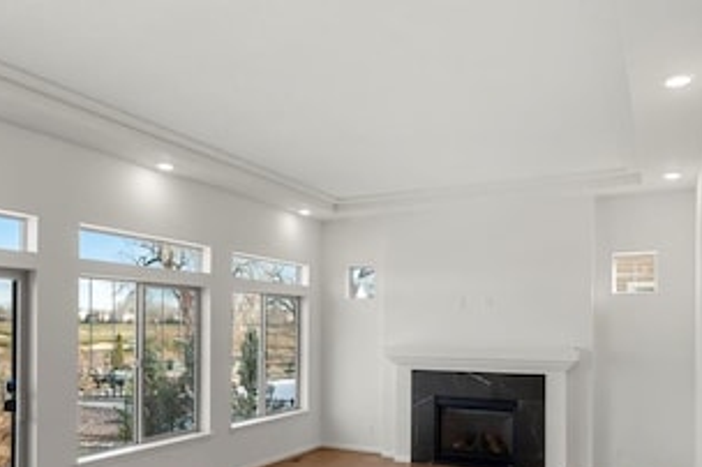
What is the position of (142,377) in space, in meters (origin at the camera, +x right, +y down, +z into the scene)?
(-1.84, 1.31, 5.31)

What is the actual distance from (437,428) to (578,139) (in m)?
3.47

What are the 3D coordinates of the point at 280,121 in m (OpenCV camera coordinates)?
(-0.51, -0.79, 4.72)

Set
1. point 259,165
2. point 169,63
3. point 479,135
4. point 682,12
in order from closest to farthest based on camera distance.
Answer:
1. point 682,12
2. point 169,63
3. point 479,135
4. point 259,165

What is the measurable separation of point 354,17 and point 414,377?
4.65 metres

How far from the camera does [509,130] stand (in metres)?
4.88

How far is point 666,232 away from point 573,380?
1.75 meters

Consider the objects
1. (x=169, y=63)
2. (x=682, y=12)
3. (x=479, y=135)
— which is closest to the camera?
(x=682, y=12)

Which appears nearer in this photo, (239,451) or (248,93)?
(248,93)

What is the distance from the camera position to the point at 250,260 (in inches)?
265

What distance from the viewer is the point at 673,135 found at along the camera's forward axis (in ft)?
14.1

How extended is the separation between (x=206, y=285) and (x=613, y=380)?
4.26 metres

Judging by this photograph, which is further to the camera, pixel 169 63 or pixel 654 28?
pixel 169 63

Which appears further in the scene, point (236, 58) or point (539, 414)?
point (539, 414)

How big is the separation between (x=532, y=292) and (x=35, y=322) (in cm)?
476

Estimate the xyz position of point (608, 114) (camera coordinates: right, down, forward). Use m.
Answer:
(1.86, -0.82, 4.45)

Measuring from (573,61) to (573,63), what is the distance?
0.11 ft

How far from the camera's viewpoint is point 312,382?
295 inches

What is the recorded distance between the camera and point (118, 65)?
3805 mm

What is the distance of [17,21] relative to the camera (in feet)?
10.9

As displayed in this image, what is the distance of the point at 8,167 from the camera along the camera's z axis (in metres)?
4.38

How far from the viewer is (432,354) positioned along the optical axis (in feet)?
22.0

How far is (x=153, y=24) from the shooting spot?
331 cm
